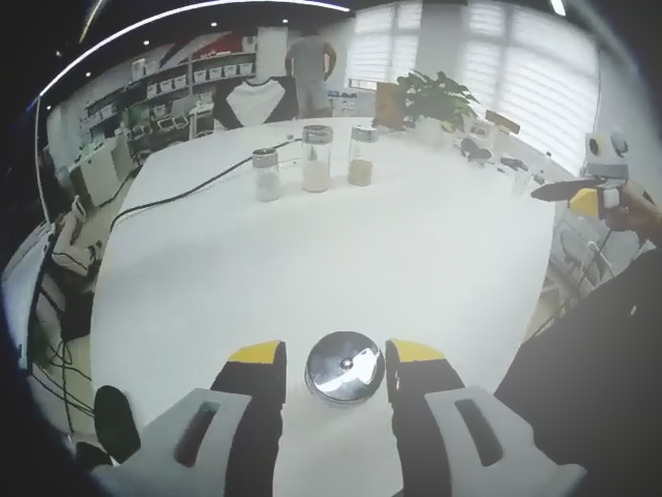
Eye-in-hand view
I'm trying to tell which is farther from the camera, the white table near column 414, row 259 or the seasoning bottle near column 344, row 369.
white table
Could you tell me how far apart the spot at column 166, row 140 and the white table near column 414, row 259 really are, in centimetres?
456.0
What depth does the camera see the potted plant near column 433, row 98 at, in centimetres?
70.0
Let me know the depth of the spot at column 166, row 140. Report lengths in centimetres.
272.6
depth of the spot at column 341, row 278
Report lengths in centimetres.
26.2
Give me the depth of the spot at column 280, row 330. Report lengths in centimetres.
20.3
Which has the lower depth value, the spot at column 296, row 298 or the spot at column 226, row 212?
spot at column 296, row 298
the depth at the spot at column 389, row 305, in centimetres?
23.6
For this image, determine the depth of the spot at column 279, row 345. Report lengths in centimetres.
9.8
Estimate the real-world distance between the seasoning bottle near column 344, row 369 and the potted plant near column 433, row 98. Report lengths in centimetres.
99.5
